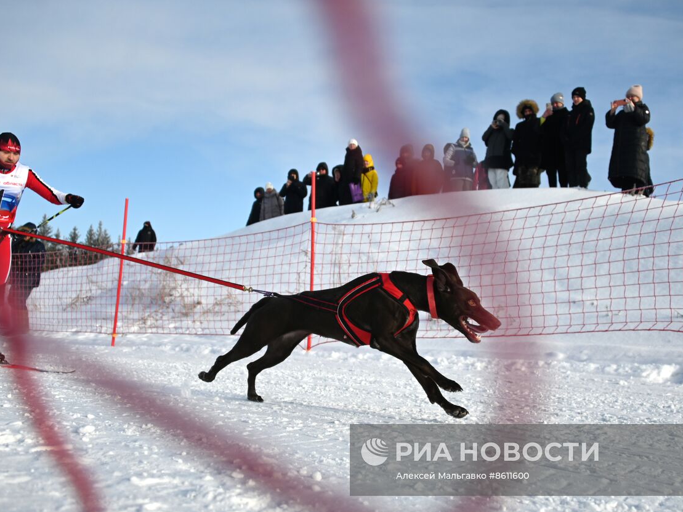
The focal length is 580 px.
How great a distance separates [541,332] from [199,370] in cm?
434

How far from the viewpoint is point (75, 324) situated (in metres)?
11.0

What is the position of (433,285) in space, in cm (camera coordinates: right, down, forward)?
(54, 17, 343)

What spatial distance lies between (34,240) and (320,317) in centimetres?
752

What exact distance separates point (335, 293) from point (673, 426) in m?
1.99

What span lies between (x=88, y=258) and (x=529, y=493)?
16.7 m

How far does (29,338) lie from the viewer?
345 inches

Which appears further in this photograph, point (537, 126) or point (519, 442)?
point (537, 126)

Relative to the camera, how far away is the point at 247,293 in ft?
37.7

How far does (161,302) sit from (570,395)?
8.74 meters

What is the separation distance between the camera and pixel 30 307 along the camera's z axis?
517 inches

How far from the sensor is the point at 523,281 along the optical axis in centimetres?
849

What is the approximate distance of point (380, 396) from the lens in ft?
13.2

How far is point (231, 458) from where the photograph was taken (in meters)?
2.15

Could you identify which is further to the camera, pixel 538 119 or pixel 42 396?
pixel 538 119

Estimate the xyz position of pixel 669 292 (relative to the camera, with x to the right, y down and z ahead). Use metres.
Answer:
(4.17, 0.46, 7.37)

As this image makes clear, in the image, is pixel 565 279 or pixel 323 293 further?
pixel 565 279

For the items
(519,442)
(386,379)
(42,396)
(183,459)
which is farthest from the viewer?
(386,379)

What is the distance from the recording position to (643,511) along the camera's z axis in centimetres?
182

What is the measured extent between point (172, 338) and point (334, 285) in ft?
9.13

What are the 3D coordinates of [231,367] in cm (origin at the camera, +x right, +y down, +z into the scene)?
(-106, 109, 566)

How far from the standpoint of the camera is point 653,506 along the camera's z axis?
6.10 ft

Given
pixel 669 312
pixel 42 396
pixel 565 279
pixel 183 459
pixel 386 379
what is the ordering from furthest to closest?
pixel 565 279 > pixel 669 312 > pixel 386 379 > pixel 42 396 > pixel 183 459
